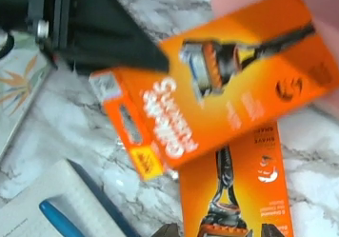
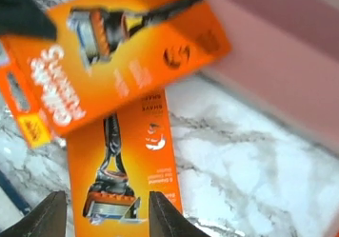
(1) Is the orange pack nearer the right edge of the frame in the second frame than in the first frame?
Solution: No
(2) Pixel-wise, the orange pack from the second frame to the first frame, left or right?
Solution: Right
